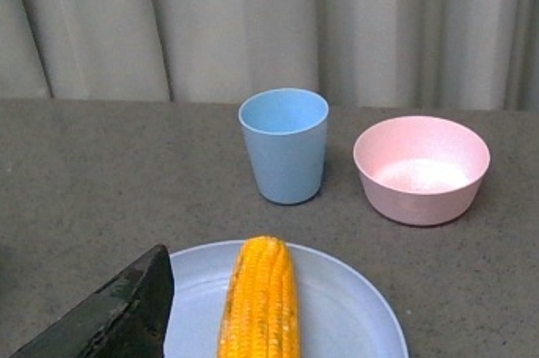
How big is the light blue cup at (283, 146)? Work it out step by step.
Actual span: about 10.6 cm
Opposite edges: (283, 88), (283, 203)
Apparent span = 203 - 88 = 115 px
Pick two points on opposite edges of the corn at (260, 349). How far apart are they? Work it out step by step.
Actual span: about 4.7 cm
Opposite edges: (219, 349), (299, 349)
Apparent span = 299 - 219 = 80 px
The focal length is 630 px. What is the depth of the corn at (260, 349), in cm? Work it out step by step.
Depth = focal length * actual span / apparent span = 630 * 4.7 / 80 = 37.0 cm
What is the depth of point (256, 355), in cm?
35.8
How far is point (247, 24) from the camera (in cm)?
67.1
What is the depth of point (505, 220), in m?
0.539
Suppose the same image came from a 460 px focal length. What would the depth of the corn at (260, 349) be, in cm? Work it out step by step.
Depth = focal length * actual span / apparent span = 460 * 4.7 / 80 = 27.0 cm
